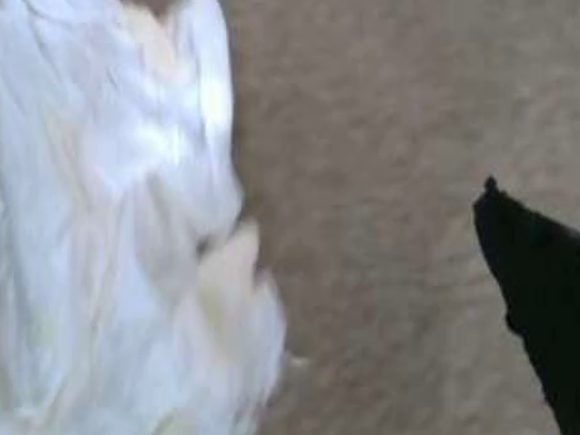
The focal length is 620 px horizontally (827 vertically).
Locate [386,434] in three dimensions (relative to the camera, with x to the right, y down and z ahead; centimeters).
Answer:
(1.9, 3.5, 13.7)

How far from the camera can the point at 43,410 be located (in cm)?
12.4

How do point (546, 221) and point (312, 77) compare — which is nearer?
point (546, 221)

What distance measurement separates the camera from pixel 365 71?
13.2cm

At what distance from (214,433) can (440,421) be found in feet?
0.155

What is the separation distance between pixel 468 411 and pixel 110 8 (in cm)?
9.8

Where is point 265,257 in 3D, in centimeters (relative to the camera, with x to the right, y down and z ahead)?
(-0.6, 0.6, 13.4)

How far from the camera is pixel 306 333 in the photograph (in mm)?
135

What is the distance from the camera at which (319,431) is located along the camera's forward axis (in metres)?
0.137

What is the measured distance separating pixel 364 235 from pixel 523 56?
4.0 cm

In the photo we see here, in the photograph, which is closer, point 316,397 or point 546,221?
point 546,221

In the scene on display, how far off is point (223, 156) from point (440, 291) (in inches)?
1.94

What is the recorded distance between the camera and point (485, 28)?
0.131m

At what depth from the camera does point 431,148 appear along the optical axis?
0.437 feet

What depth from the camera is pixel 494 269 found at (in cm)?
12.3

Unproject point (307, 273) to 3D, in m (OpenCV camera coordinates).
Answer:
(0.003, 0.009, 0.135)

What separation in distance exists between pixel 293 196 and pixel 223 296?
22 millimetres

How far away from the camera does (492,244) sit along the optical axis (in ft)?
0.403

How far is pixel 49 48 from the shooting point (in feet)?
0.402

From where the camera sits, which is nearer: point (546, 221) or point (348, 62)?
point (546, 221)

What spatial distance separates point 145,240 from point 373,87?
0.053 m
